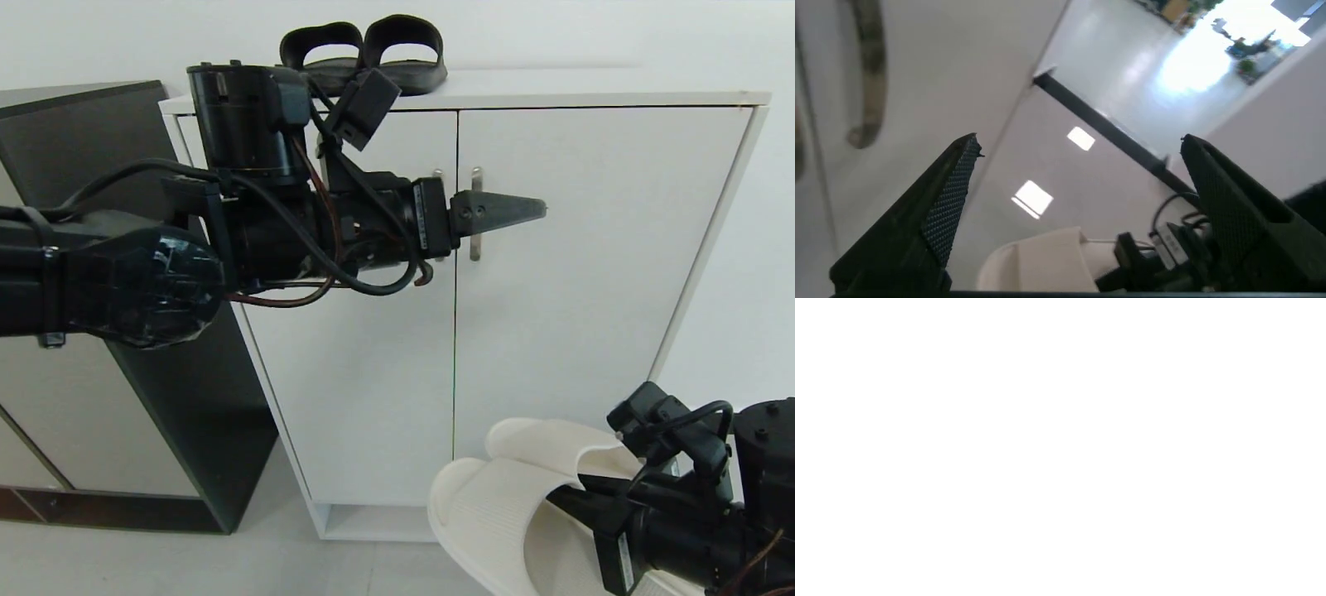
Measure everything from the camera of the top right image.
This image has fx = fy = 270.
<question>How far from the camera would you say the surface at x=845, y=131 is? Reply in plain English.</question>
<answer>Depth: 19.6 centimetres.</answer>
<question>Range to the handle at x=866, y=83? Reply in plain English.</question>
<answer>Maybe 19.2 centimetres.</answer>
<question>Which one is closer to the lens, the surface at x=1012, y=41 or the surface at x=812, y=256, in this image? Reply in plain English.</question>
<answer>The surface at x=812, y=256, I think.</answer>
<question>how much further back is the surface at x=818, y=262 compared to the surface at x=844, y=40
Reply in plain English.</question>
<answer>7.4 centimetres behind.</answer>
